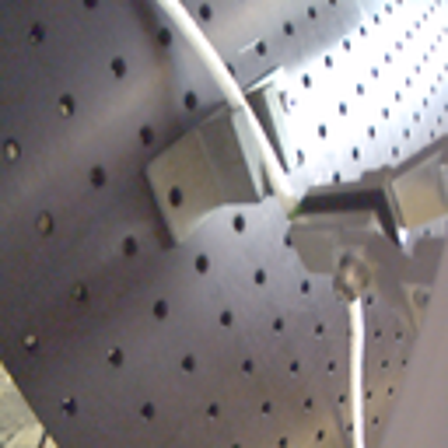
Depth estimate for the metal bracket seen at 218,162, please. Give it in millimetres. It's roughly 156 mm from the lens.
